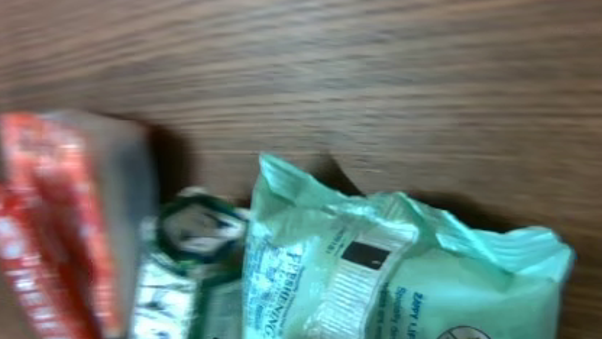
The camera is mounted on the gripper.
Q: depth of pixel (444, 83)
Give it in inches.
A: Approx. 4.3 in.
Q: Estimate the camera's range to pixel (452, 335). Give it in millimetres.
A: Approx. 90 mm.
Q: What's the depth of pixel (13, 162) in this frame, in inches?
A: Approx. 7.1 in.
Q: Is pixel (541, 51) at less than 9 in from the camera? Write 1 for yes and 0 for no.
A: 1
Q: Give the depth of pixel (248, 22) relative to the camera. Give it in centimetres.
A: Approx. 14.3 cm.
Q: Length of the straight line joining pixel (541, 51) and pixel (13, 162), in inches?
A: Approx. 6.9 in.
